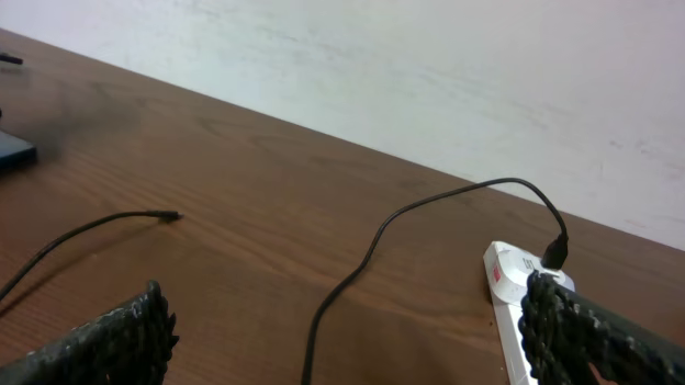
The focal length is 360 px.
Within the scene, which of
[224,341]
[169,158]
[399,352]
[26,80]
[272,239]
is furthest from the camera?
[26,80]

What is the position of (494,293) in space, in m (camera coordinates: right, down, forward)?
(0.148, 0.099, 0.348)

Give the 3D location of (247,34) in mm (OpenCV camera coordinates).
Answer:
(-156, -259, 577)

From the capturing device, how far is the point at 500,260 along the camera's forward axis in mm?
350

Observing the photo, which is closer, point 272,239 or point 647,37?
point 272,239

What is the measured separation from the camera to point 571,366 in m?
0.083

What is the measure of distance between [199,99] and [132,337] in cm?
61.5

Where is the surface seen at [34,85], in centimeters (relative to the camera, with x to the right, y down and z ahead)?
(-47.0, -16.4, 53.2)

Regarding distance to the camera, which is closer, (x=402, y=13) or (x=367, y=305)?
(x=367, y=305)

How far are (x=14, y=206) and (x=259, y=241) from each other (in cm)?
22.3

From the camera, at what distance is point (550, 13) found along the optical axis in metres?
0.482

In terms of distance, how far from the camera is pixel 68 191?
35.3 centimetres

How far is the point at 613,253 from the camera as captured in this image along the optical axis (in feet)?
1.587

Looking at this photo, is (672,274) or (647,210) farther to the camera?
(647,210)

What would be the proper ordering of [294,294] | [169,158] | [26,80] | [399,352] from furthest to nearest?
[26,80], [169,158], [294,294], [399,352]

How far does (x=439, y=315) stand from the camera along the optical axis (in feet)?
1.060

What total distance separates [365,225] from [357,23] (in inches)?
12.51

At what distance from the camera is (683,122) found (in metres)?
0.504

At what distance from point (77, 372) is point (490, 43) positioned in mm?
577

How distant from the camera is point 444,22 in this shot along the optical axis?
20.21 inches

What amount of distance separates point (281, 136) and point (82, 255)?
13.15 inches

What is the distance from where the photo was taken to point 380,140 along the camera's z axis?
0.618m

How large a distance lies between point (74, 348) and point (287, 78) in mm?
578
